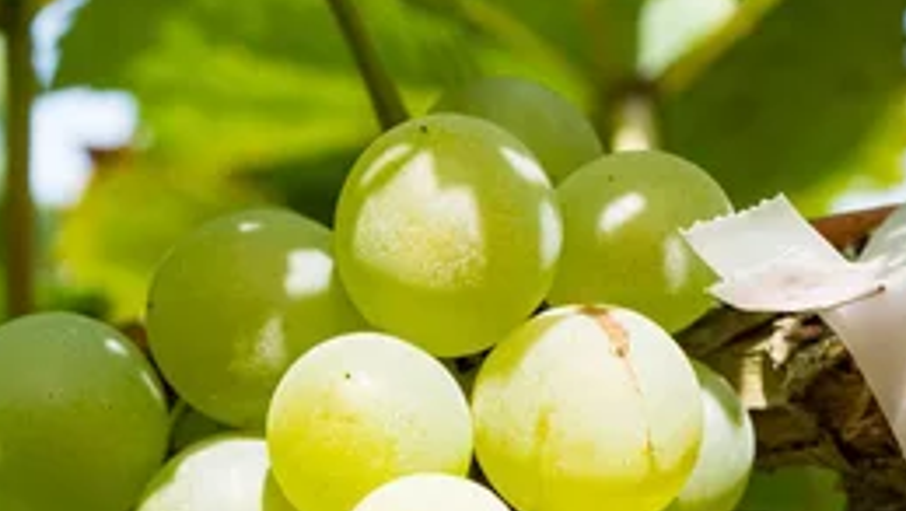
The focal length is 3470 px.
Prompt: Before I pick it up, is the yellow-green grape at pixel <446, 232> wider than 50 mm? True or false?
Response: false

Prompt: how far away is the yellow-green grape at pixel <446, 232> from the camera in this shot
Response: Its depth is about 347 mm.

